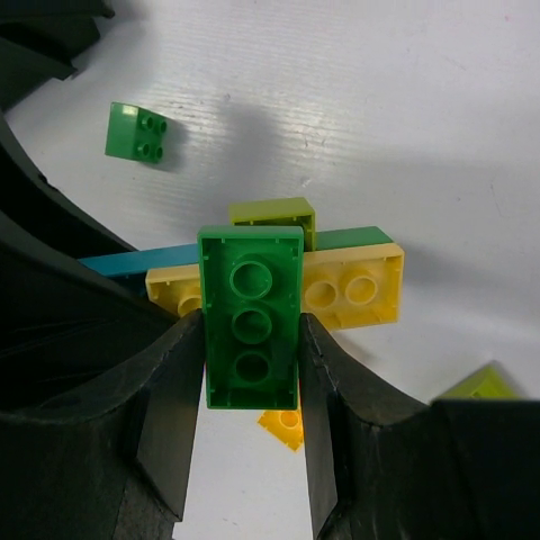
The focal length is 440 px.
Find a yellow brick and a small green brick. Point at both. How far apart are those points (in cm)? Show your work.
Yellow brick: pixel (172, 287), depth ≈ 16.0 cm
Small green brick: pixel (137, 129), depth ≈ 26.0 cm
Gap across the image ≈ 9.8 cm
Depth gap = 26.0 - 16.0 = 10.0 cm
Straight-line distance = √(gap across the image² + depth gap²) = √(9.8² + 10.0²) = 14.0 cm
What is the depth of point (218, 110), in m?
0.275
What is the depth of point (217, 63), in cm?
27.1
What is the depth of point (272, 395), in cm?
15.4
